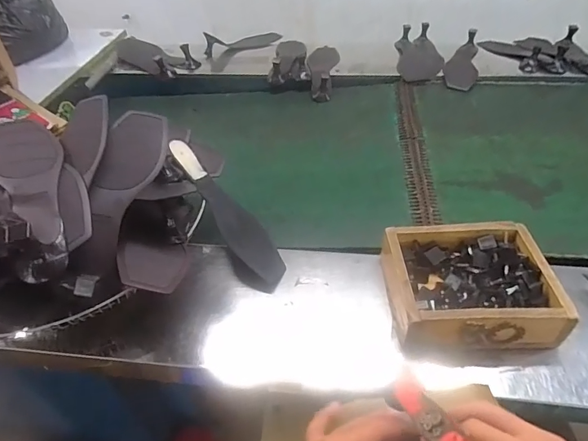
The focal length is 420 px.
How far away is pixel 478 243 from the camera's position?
559 millimetres

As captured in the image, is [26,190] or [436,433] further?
[26,190]

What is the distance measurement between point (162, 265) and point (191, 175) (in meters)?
0.18

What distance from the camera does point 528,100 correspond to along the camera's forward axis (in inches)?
36.72

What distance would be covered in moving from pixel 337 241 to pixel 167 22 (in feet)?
5.75

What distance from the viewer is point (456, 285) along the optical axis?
0.54 meters

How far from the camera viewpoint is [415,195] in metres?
0.72

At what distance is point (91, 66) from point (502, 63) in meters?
1.05

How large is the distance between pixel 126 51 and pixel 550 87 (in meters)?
1.08

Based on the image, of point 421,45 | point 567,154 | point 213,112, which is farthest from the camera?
point 421,45

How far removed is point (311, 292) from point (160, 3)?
6.153ft

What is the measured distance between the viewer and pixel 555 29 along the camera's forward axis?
1.72m

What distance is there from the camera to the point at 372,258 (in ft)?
2.00

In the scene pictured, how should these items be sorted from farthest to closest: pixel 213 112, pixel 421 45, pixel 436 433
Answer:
pixel 421 45 > pixel 213 112 > pixel 436 433

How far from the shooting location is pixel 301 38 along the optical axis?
6.204ft

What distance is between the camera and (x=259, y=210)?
69.8 centimetres

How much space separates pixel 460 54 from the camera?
42.04 inches

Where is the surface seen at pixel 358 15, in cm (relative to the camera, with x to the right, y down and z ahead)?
(27.3, -87.8, 179.3)

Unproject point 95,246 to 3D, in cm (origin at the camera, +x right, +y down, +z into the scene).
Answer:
(-22.4, 3.0, 45.9)

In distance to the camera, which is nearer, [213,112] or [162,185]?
[162,185]

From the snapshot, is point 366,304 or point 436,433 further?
point 366,304

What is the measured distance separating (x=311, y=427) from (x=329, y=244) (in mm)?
309

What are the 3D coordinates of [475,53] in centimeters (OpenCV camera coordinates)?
(46.3, -42.8, 108.5)
